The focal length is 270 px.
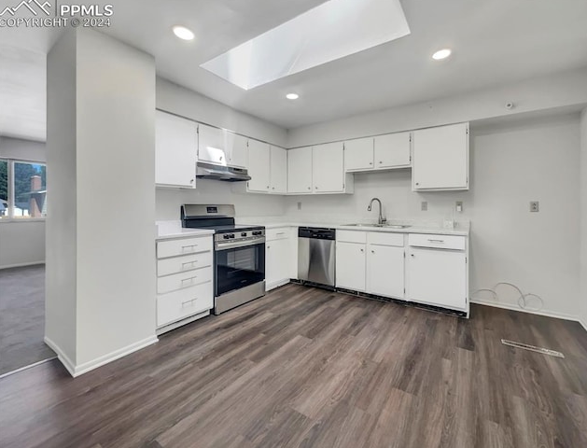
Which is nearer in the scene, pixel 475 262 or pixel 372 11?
pixel 372 11

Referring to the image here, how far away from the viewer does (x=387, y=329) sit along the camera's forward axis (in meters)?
2.72

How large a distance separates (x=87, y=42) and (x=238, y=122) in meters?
1.92

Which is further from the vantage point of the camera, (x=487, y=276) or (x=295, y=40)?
(x=487, y=276)

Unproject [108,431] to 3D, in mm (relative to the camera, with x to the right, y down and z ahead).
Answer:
(-1011, 1136, 1470)

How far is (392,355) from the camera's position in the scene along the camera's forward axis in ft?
7.34

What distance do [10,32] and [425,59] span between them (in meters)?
3.37

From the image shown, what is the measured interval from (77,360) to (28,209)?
5797mm

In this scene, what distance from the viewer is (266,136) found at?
13.9ft

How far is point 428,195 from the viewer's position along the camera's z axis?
3.67m

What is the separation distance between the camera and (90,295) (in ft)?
6.72

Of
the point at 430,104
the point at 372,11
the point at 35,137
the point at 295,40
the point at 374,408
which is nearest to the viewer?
the point at 374,408

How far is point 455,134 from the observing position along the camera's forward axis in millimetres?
3198

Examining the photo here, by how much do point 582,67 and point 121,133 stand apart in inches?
170

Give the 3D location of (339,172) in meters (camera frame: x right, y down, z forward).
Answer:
(0.71, -0.80, 4.12)

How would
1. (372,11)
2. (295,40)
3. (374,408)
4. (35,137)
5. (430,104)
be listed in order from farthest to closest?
(35,137)
(430,104)
(295,40)
(372,11)
(374,408)

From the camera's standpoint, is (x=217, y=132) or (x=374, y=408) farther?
(x=217, y=132)

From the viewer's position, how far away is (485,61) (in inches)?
96.5

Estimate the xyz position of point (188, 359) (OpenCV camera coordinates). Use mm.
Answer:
(-850, 1095, 2161)

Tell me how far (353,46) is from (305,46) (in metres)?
0.53

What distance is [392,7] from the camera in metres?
2.02

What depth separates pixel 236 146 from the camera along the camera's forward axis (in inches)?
147

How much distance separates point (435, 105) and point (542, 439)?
10.7 ft
